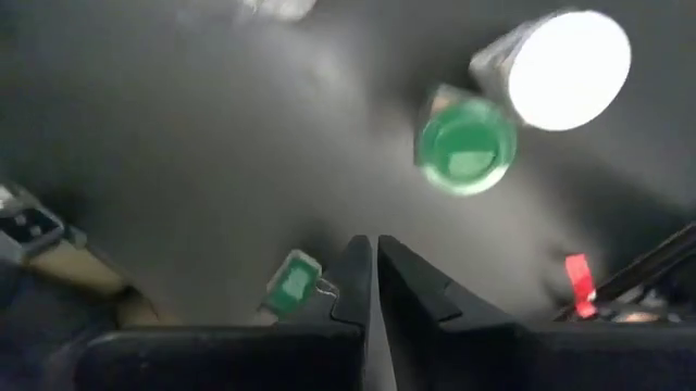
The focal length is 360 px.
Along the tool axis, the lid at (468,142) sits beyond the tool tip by 6 cm.
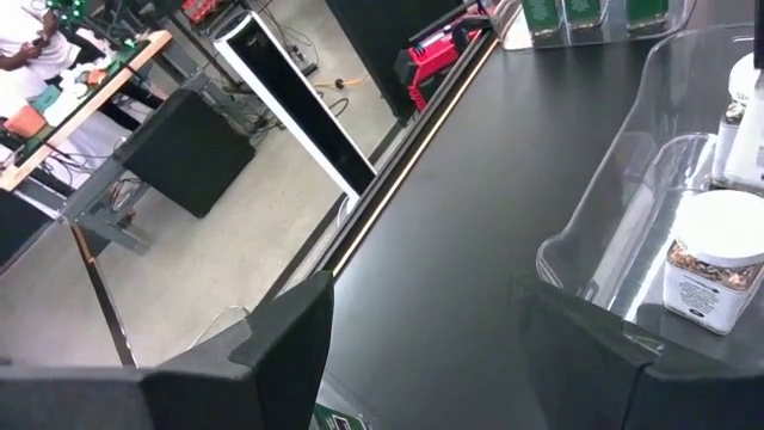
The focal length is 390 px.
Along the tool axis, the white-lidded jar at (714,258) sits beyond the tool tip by 9 cm.
